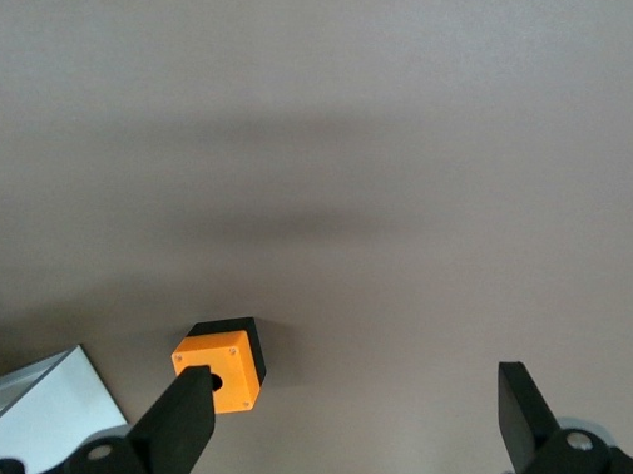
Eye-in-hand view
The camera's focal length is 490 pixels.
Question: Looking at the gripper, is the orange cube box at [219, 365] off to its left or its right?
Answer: left

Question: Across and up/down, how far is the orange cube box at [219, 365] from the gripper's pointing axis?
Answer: 6.3 in to the left / 6.2 in down

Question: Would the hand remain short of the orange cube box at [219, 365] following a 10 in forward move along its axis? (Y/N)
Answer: Y

